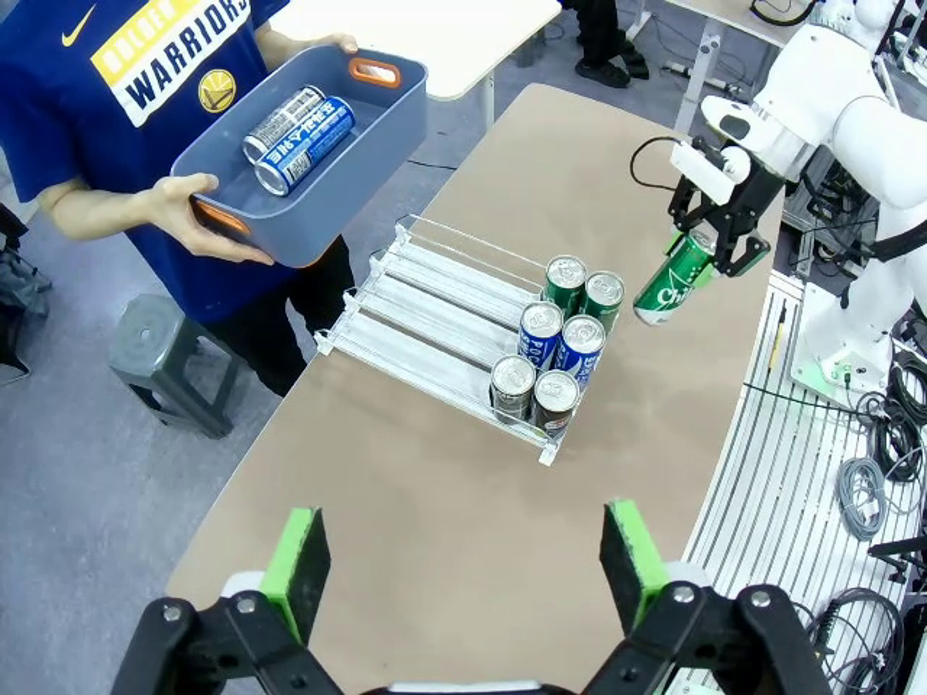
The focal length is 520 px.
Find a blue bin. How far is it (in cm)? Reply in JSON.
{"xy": [294, 228], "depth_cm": 49.9}
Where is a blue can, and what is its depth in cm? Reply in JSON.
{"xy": [287, 162], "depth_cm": 53.7}
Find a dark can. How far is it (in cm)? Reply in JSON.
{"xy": [555, 390], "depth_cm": 59.2}
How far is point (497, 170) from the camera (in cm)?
91.4
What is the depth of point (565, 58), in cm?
247.6
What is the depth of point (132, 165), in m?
0.523
